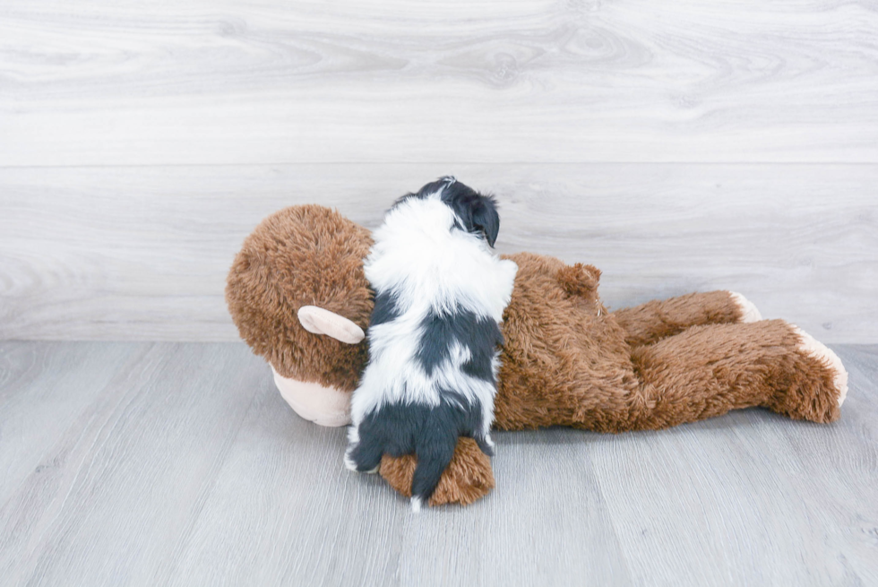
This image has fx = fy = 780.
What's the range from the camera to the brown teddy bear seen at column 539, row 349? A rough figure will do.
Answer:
Approx. 625 millimetres.
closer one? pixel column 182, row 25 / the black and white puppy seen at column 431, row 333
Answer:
The black and white puppy seen at column 431, row 333.
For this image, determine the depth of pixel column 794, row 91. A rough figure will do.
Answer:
Approx. 701 millimetres.
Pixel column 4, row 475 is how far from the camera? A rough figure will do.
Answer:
Approx. 617 millimetres.
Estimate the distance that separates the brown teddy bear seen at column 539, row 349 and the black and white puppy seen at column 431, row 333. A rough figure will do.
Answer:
Approx. 105 millimetres.
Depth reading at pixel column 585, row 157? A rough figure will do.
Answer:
Approx. 719 millimetres.
